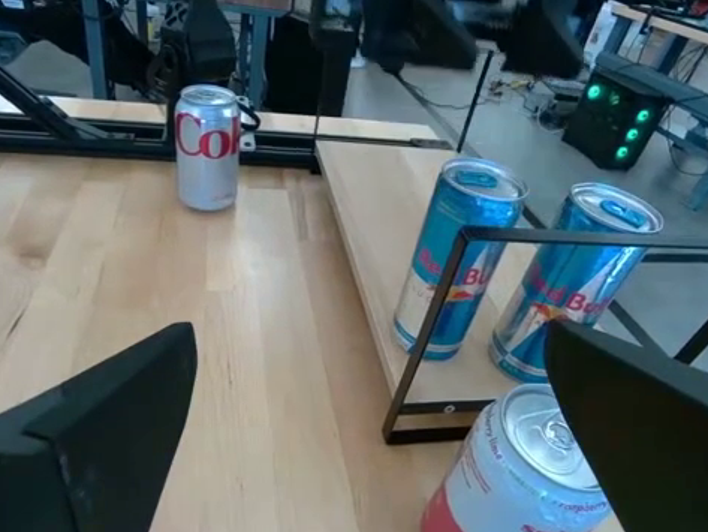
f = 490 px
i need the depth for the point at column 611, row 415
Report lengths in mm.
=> Roughly 89 mm from the viewpoint.
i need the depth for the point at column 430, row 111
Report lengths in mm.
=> Roughly 3339 mm from the viewpoint.
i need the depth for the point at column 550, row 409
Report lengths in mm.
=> Roughly 235 mm from the viewpoint.
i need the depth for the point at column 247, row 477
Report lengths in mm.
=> Roughly 304 mm from the viewpoint.
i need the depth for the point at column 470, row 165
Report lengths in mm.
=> Roughly 307 mm from the viewpoint.
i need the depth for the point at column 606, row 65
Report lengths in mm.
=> Roughly 3213 mm from the viewpoint.
